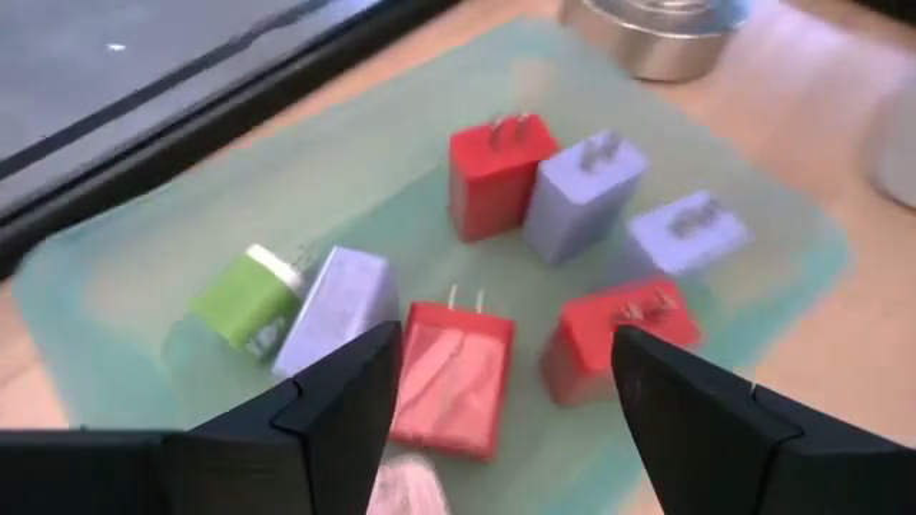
Where does the red plug block at pixel 497,150 lie vertically with respect to the gripper's line of approach, according to the wrist camera? Use a full sentence.
On the wrist cam picture, the red plug block at pixel 497,150 is away from where the fingers aim, vertically, by 3.1 centimeters up.

if the hand moves 5.4 centimeters straight ahead, does it still fall short of the red plug block at pixel 497,150
Yes.

how far ahead along the gripper direction is the green tray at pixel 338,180
Use a full sentence.
The along-axis distance from the fingertips to the green tray works out to 16.8 centimeters.

Which way is the green tray from the gripper, left or right? Use a full sentence.
Horizontally, the green tray is offset from the gripper to the left.

